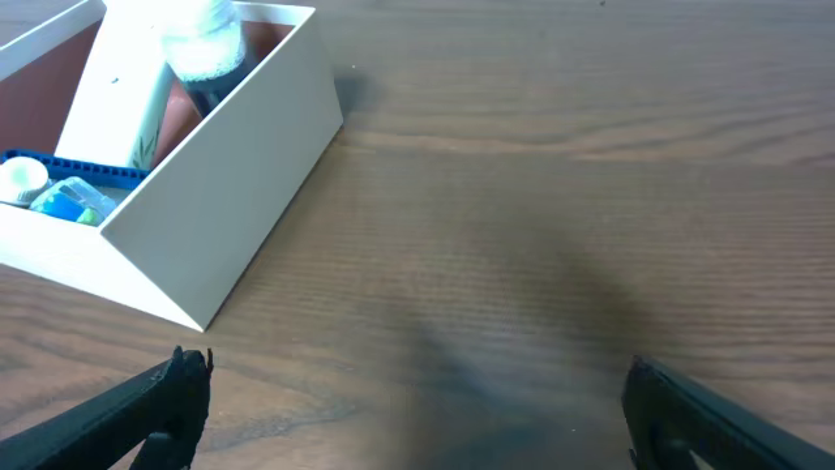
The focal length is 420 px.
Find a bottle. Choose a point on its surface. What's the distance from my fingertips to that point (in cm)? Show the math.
Where the fingertips would meet: pixel (412, 388), depth ≈ 9.5 cm
Bottle: pixel (201, 28), depth ≈ 22.4 cm
Ahead = object depth − fingertip depth = 22.4 − 9.5 = 12.9 cm
Right of the fingertips ≈ -11.3 cm
Down from the fingertips ≈ -14.4 cm
Straight-line distance = √(ahead² + right² + down²) = √(12.9² + (-11.3)² + (-14.4)²) = 22.4 cm
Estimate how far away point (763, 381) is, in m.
0.195
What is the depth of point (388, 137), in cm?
32.4
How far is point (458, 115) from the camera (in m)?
0.334
